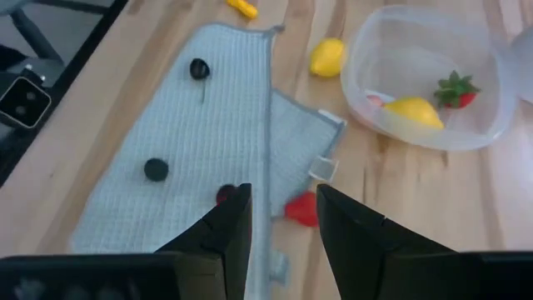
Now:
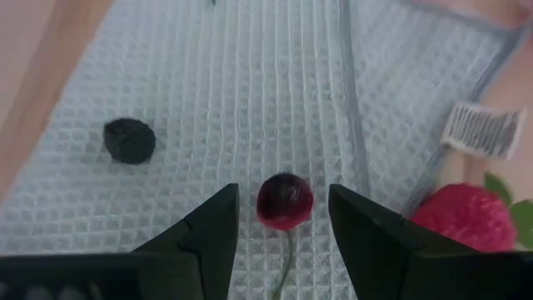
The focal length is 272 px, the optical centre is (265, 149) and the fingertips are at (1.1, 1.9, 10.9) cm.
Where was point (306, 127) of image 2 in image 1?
[243, 166]
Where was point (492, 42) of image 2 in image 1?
[332, 128]
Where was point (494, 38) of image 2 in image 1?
[333, 127]
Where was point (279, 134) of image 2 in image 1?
[230, 169]
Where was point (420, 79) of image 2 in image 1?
[301, 144]
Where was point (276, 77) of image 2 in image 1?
[231, 141]
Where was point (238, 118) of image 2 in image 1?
[211, 160]
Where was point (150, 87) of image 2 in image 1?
[167, 143]
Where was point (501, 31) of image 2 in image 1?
[336, 123]
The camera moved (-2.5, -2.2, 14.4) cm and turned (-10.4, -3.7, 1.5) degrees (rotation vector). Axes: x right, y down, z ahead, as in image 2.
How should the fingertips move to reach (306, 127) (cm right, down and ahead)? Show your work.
In image 1: (243, 166)
Lens distortion: small
Without the rotation = (243, 166) rotated by (10.4, 3.7, -1.5) degrees = (260, 117)
Shift in x = 260 - 306 = -46 px
Pixels from centre = 260 - 265 = -5 px
Depth = (focal length · move right - pixels from centre · move ahead) / shift = (272 · (-2.5) - (-5) · 14.4) / (-46) = (-680 - (-72)) / (-46) = -608 / (-46) = 13.2 cm
Right of the camera = (x - centre x) · depth / focal length = (306 - 265) · 13.2 / 272 = 2.0 cm
Down from the camera = (y - centre y) · depth / focal length = (127 - 149) · 13.2 / 272 = -1.1 cm
From the fingertips = (right, down, depth) - fingertips = (2.0, -1.1, 13.2) - (1.1, 1.9, 10.9) = (0.9, -3.0, 2.3) cm
Between the fingers? no
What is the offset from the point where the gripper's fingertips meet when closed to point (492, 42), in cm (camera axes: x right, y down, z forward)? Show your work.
In image 1: (332, 128)
Lens distortion: small
Without the rotation = (332, 128) rotated by (10.4, 3.7, -1.5) degrees = (352, 74)
Shift in x = 352 - 492 = -140 px
Pixels from centre = 352 - 265 = 87 px
Depth = (focal length · move right - pixels from centre · move ahead) / shift = (272 · (-2.5) - 87 · 14.4) / (-140) = (-680 - 1252.8) / (-140) = -1932.8 / (-140) = 13.8 cm
Right of the camera ≈ 11.7 cm
Down from the camera ≈ -5.5 cm
From the fingertips = (right, down, depth) - fingertips = (11.7, -5.5, 13.8) - (1.1, 1.9, 10.9) = (10.6, -7.4, 2.9) cm
Between the fingers? no
